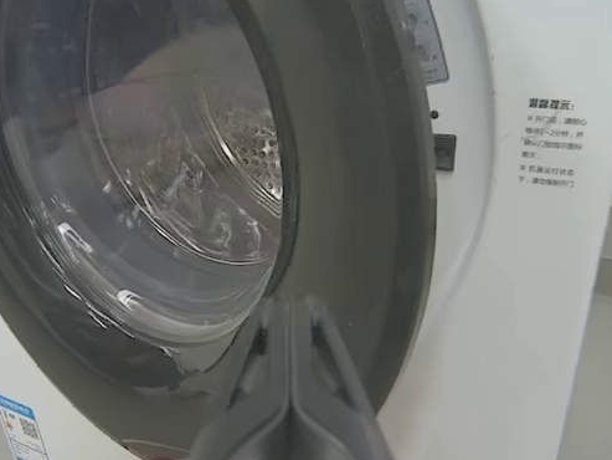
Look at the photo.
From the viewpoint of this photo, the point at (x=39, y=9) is 44.4 cm away.
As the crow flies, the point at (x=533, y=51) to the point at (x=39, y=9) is 34.3 cm.
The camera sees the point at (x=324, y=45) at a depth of 27.2 cm.
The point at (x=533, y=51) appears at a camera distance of 31.0 cm.
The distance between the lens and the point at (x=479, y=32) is 32.4 cm.
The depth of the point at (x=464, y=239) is 37.0 cm.
